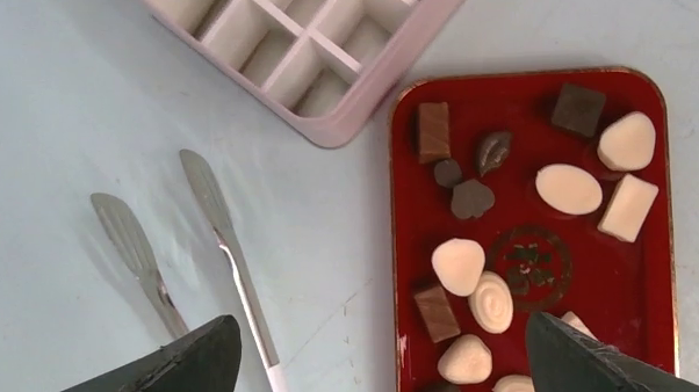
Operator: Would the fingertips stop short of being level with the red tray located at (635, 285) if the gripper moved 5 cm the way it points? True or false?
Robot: True.
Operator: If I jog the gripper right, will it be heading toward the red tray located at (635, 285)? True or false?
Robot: True.
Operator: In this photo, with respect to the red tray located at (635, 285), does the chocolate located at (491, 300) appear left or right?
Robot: left
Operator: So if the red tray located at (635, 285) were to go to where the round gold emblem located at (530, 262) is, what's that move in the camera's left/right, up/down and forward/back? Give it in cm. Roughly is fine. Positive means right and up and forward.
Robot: -7, 1, 0
